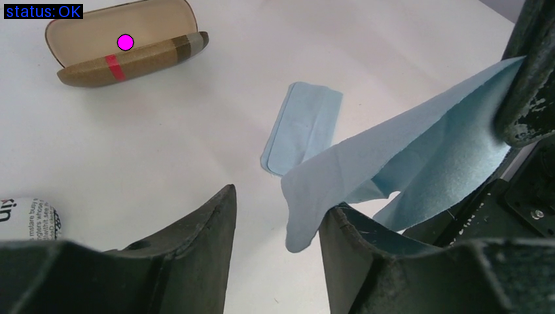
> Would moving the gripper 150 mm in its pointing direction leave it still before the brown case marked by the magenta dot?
Yes.
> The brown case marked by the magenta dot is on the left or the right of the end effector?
Left.
